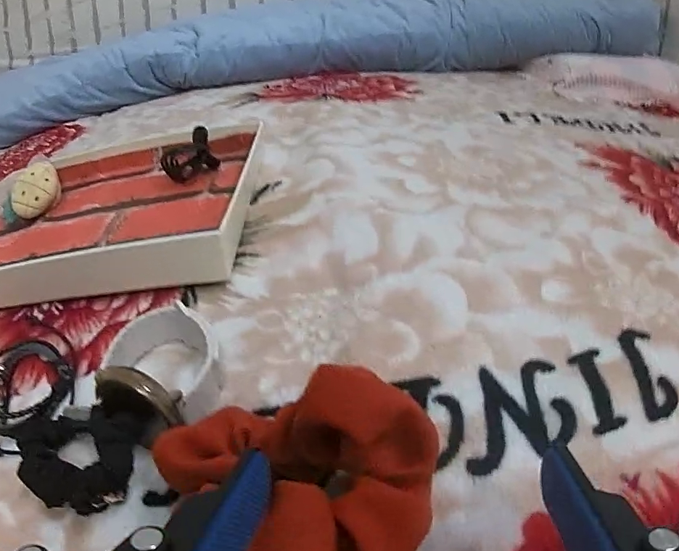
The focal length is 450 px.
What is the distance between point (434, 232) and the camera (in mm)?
295

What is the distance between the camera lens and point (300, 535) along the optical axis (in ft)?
0.332

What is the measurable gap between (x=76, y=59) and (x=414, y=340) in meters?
0.977

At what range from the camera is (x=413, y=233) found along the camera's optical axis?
29.5 cm

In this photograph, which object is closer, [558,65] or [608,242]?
[608,242]

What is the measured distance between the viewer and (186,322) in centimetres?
22.2

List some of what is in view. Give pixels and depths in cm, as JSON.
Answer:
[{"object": "orange scrunchie", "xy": [358, 505], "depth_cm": 11.1}]

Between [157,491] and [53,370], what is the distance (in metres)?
0.120

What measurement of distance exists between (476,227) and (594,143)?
301 millimetres

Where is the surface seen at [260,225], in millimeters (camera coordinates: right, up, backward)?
(-58, 37, -325)

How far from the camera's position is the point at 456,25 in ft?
2.496

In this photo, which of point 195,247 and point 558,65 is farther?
point 558,65

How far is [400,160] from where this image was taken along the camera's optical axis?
1.330 ft

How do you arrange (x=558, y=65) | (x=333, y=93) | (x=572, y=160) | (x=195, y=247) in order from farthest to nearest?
(x=558, y=65) → (x=333, y=93) → (x=572, y=160) → (x=195, y=247)

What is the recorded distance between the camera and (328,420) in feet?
0.395

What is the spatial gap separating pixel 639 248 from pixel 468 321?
0.544 feet

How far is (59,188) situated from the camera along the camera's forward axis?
1.325ft

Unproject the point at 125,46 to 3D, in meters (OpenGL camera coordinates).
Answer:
(-0.457, 0.483, -0.764)
